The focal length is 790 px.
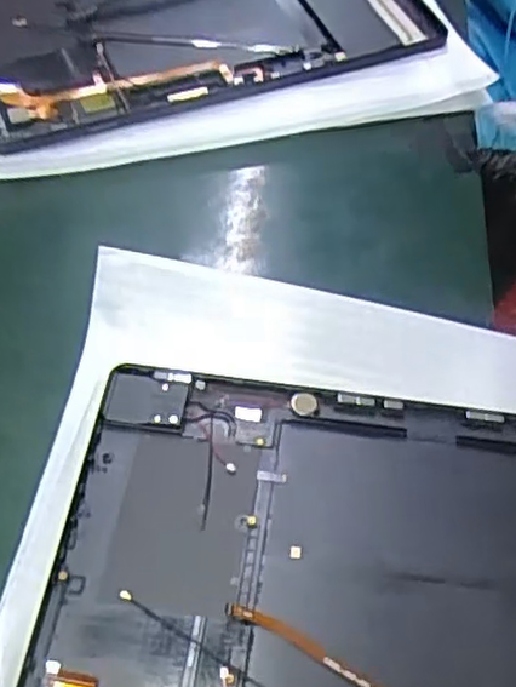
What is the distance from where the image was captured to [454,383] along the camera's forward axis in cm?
30.7

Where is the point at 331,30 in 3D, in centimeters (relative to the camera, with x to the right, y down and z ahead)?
(3.8, -16.0, 42.4)

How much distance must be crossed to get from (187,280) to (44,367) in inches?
2.54

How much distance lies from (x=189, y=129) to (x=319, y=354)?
138 millimetres

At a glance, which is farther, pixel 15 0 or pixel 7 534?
pixel 15 0

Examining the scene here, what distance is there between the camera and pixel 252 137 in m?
0.381

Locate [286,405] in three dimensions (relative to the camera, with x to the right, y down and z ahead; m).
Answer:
(0.011, 0.024, 0.300)

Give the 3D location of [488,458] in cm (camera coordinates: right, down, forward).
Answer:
(8.6, 4.3, 28.8)

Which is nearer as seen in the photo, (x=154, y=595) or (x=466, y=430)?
(x=154, y=595)

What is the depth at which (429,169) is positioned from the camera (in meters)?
0.391

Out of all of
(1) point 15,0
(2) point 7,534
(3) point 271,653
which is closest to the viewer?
(3) point 271,653

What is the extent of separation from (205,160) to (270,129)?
3.4cm

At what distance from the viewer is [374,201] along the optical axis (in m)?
0.376

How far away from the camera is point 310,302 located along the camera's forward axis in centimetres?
31.0

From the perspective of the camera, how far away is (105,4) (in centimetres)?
43.2

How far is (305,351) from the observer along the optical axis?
30.7cm

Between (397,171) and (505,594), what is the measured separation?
0.711ft

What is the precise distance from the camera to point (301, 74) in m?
0.405

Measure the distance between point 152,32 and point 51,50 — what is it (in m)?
0.051

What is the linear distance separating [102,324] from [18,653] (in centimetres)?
12.7

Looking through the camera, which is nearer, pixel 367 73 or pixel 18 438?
pixel 18 438

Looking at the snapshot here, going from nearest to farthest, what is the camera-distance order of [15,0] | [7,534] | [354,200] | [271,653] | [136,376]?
[271,653] < [7,534] < [136,376] < [354,200] < [15,0]

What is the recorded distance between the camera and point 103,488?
0.907ft
